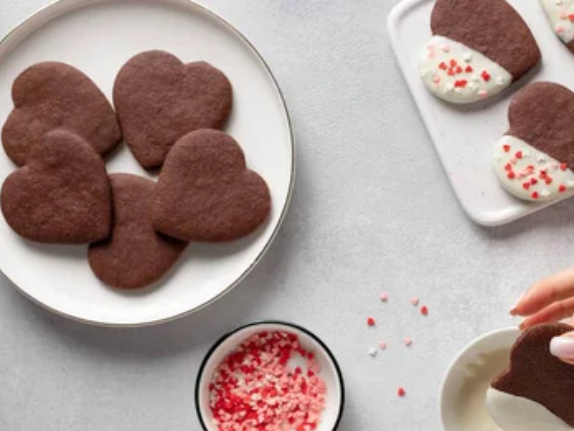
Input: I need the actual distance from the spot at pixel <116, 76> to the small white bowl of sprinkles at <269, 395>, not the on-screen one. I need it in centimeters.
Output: around 18.5 cm
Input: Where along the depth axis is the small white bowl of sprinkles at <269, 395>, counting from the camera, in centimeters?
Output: around 79.1 cm
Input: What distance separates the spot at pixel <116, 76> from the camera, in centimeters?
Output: around 78.7 cm
